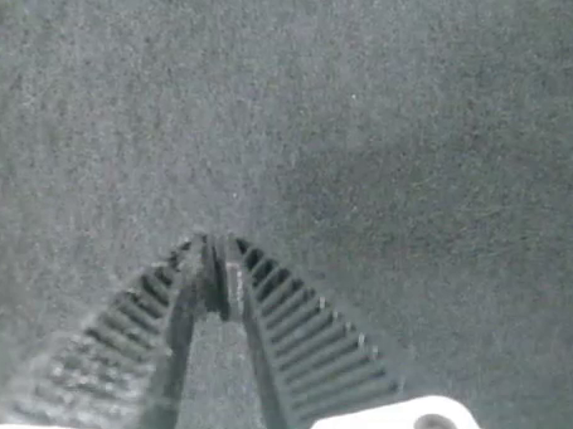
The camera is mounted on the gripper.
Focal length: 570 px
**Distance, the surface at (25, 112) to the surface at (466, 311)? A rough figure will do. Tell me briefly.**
About 5 inches, straight-line.

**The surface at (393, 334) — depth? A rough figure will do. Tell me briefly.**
Looks like 6 inches.

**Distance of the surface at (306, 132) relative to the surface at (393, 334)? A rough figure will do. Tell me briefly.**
Looks like 2 inches.

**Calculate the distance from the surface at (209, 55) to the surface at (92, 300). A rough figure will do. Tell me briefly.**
Approximately 3 inches.

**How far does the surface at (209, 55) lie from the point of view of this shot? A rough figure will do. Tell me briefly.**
The depth is 6 inches.

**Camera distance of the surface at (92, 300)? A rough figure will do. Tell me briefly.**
Roughly 6 inches.

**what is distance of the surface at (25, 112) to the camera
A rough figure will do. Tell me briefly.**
I'd say 6 inches.

